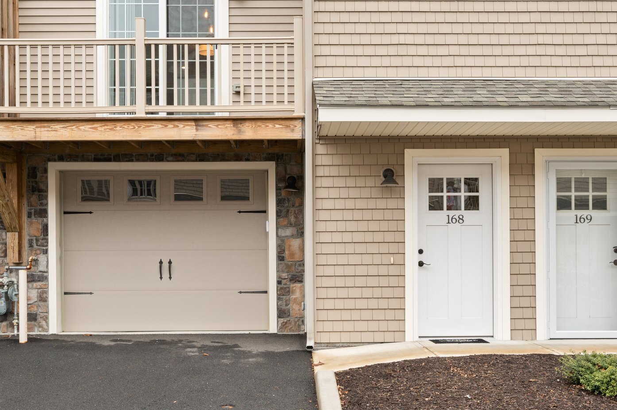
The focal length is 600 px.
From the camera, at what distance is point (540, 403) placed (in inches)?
167

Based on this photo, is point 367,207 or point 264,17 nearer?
point 367,207

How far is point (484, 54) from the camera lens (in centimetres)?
628

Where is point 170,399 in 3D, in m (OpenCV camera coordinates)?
(-1.11, 1.56, 4.91)

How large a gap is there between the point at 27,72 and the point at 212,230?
2.70 metres

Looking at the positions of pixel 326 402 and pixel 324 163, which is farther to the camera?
pixel 324 163

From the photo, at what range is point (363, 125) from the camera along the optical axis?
5.81 m

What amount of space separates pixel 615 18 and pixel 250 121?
13.1 ft

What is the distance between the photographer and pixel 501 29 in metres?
6.25

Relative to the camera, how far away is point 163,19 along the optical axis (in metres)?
7.51

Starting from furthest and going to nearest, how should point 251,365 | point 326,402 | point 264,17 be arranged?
1. point 264,17
2. point 251,365
3. point 326,402

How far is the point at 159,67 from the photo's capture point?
21.1 feet

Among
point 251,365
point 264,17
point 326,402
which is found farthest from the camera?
point 264,17

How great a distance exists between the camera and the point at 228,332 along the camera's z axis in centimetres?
747

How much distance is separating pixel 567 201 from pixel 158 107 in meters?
4.42

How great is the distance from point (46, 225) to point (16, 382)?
2.43 metres

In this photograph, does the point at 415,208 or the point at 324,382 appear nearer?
the point at 324,382

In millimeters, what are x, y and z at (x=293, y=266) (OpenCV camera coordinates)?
(-175, 755, 7404)

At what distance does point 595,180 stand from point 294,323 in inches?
151

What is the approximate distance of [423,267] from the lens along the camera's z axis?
20.9 feet

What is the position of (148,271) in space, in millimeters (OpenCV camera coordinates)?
(-1973, 823, 7558)

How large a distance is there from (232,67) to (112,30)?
1.65 m

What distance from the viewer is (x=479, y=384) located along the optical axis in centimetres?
471
